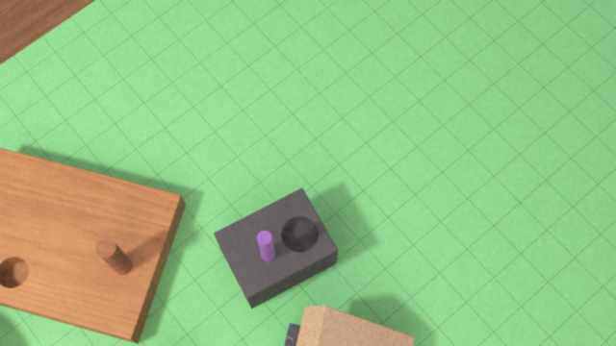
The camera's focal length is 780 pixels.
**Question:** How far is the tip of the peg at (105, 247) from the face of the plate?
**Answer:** about 5.1 cm

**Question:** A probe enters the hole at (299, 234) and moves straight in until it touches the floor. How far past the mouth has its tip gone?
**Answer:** about 1.2 cm

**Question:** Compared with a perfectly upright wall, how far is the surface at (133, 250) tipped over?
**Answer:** about 90 deg

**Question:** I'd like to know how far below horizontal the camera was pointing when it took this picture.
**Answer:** about 70 deg

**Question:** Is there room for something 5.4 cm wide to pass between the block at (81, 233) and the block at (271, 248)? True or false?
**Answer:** false

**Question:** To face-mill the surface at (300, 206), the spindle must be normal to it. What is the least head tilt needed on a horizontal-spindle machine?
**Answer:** about 90 deg

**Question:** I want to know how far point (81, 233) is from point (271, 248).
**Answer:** about 15.1 cm

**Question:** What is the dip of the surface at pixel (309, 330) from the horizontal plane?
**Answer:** about 57 deg

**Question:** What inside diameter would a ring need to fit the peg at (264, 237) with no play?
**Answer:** about 1.0 cm

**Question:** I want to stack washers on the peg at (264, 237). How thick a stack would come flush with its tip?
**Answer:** about 4.6 cm

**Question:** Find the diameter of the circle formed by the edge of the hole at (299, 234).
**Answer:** about 2.7 cm

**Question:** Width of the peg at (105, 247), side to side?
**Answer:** about 1.3 cm

